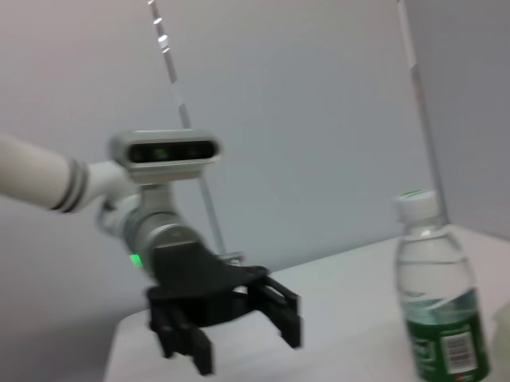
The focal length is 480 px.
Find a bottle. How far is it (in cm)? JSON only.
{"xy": [436, 290], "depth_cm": 36.5}
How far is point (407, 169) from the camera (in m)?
0.861
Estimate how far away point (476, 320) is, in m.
0.369
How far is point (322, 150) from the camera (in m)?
0.831
